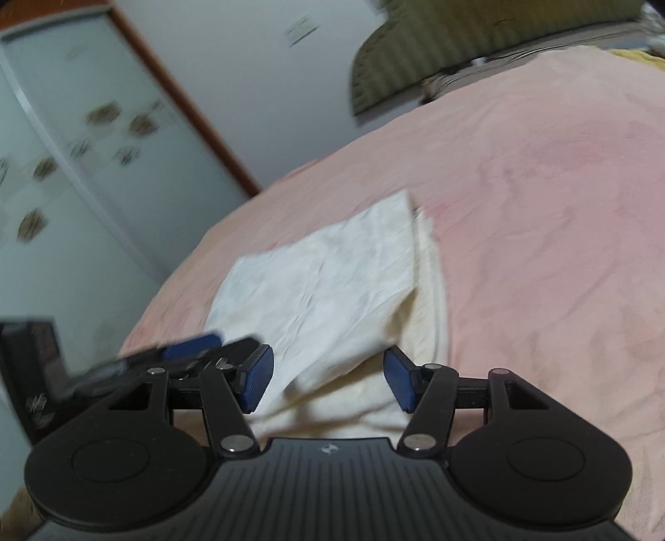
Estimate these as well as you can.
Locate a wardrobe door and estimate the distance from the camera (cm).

x=83, y=146, 93 centimeters

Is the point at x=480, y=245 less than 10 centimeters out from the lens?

no

